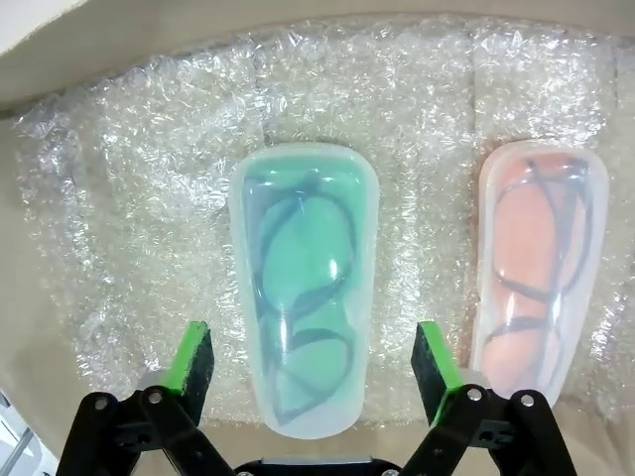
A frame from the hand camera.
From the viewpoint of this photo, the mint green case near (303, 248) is 156 millimeters away.
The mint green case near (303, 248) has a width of 67 millimeters.
